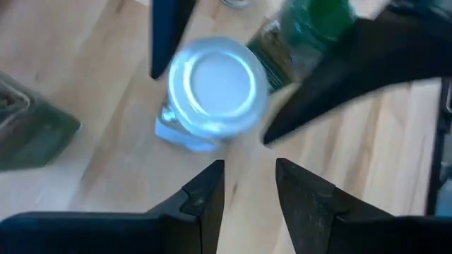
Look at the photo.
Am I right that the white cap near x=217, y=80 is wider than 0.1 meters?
Nope.
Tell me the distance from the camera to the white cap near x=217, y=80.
Roughly 0.096 meters.
